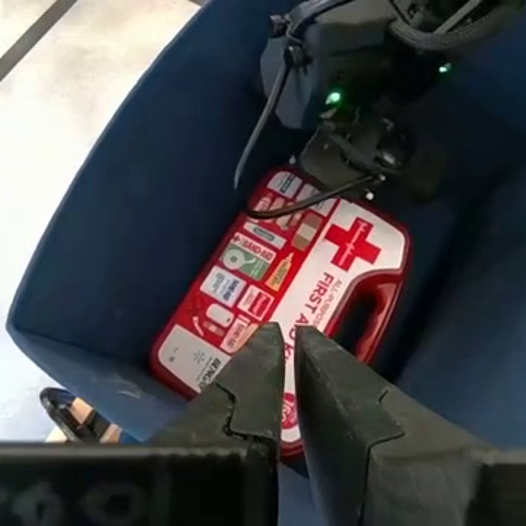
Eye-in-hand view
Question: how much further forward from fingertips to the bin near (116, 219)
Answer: around 22.4 centimetres

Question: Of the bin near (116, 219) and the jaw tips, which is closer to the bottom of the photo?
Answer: the jaw tips

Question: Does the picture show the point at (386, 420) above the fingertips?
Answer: no

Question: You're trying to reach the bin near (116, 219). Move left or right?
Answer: left

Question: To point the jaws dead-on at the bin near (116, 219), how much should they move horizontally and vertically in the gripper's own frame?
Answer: left: 10.4 centimetres, down: 2.6 centimetres

